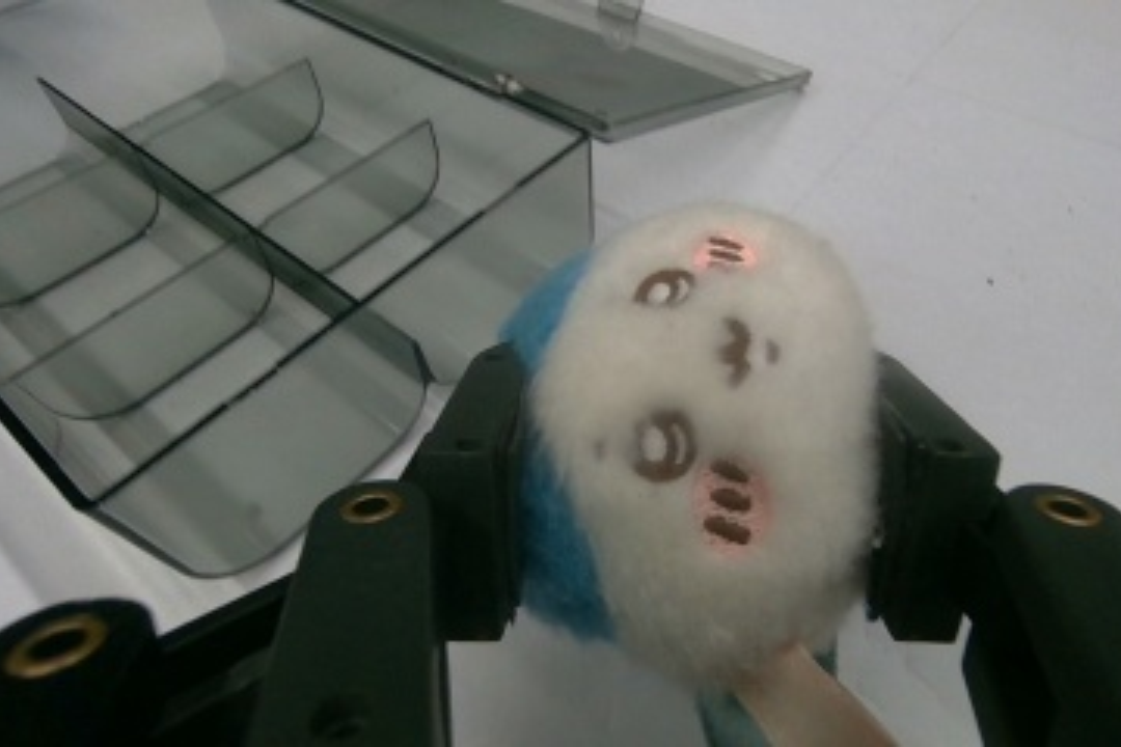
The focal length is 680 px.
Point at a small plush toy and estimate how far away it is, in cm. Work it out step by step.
Position in the image: (686, 334)
Edges: (689, 210), (689, 683)
Span in pixels = 683 - 210 = 473 px
Actual span ≈ 6.2 cm
Distance = focal length × actual span / span in pixels = 680 × 6.2 / 473 = 8.9 cm
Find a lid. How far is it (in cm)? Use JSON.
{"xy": [618, 70], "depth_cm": 26.0}
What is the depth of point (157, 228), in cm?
20.5
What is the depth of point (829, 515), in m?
0.078
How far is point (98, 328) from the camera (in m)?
0.181
